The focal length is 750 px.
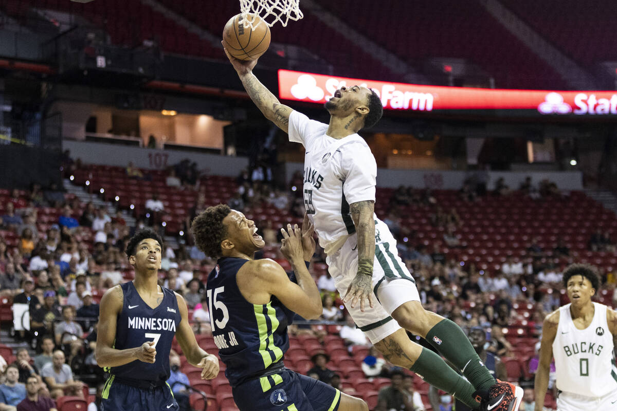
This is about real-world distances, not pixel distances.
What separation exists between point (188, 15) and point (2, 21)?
6.25 m

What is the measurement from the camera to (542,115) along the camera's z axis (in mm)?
23547

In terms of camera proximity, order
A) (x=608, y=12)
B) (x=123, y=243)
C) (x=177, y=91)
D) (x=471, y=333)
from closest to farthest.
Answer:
(x=471, y=333)
(x=123, y=243)
(x=177, y=91)
(x=608, y=12)

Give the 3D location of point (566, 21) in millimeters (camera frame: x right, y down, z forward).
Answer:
(9242, -6593, 26734)

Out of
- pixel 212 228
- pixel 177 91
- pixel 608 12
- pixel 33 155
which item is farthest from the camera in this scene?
pixel 608 12

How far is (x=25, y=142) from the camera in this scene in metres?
18.0

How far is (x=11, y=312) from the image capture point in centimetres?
1061

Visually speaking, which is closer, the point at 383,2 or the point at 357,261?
the point at 357,261

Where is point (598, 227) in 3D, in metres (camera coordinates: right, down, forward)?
(8.72, 0.66, 22.48)

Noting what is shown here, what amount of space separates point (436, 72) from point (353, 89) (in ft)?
64.8

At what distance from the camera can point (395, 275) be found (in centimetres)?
429

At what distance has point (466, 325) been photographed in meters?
11.7

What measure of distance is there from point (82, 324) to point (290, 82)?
11747 millimetres

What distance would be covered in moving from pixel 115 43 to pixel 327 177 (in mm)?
16765

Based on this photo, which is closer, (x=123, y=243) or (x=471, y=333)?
(x=471, y=333)

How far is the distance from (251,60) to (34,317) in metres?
6.22

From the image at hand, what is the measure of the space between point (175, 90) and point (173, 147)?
2115mm

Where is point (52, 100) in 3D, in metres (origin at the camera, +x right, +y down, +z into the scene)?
(-7.11, -2.92, 20.73)

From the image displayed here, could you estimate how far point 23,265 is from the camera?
1152cm

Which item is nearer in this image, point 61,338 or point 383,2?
point 61,338

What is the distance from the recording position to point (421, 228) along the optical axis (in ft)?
68.1

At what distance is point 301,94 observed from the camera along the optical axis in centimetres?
2036

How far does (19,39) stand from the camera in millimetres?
18156
